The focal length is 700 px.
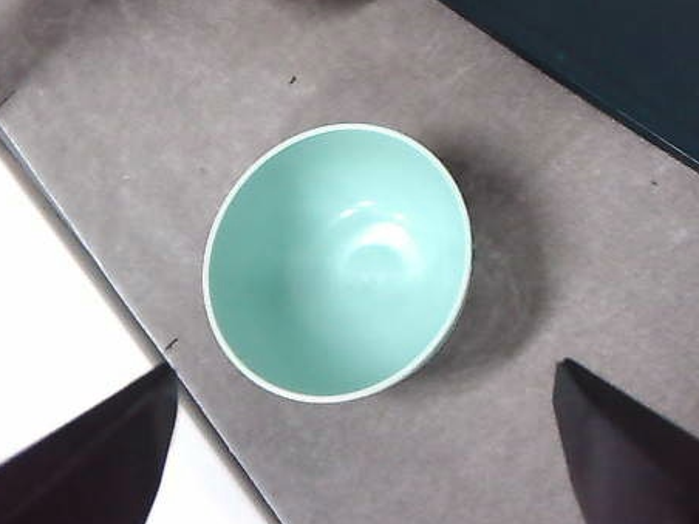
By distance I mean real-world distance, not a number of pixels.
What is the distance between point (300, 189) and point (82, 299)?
155 mm

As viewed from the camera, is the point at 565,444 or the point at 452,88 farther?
the point at 452,88

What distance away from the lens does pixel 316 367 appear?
12.48 inches

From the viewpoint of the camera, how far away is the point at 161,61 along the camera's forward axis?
43.3cm

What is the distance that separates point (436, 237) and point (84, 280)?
0.211m

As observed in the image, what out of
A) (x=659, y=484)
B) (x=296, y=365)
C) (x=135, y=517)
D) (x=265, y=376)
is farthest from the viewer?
(x=296, y=365)

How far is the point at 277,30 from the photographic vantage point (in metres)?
0.407

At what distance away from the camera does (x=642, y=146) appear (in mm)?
315

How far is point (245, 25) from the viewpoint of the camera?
1.368 feet

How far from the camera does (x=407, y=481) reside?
316 millimetres

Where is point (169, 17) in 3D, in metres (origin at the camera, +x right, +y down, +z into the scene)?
(-0.115, -0.156, 0.440)

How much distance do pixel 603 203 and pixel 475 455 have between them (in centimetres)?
12.7

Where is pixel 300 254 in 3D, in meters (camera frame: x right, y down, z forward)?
(-0.025, -0.004, 0.352)

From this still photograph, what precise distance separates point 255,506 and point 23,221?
9.12 inches

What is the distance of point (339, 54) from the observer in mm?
388

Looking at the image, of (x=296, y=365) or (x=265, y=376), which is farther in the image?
(x=296, y=365)

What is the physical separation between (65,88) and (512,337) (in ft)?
1.080

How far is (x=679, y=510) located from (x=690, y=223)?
0.810ft

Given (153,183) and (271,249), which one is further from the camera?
(153,183)

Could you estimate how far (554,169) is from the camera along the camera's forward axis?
1.074 ft

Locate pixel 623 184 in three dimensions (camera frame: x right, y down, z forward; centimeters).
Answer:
(12.5, -3.5, 31.4)

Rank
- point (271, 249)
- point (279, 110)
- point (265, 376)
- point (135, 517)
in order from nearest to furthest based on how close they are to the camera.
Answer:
point (135, 517) → point (265, 376) → point (271, 249) → point (279, 110)

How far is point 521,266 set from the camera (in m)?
0.322
